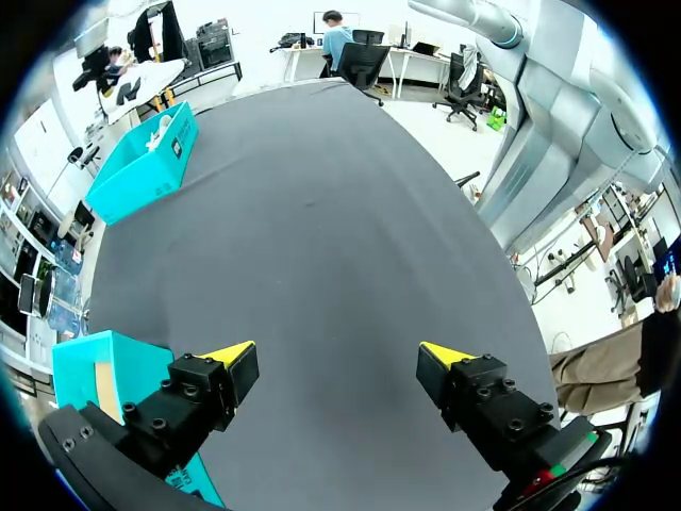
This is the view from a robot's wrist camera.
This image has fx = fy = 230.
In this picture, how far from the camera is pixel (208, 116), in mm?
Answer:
658 mm
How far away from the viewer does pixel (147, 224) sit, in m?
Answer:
0.396 m
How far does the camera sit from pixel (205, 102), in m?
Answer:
2.124 m
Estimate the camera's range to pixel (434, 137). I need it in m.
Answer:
1.906 m
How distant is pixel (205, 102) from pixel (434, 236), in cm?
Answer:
341.9 cm
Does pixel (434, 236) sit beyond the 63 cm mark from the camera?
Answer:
no
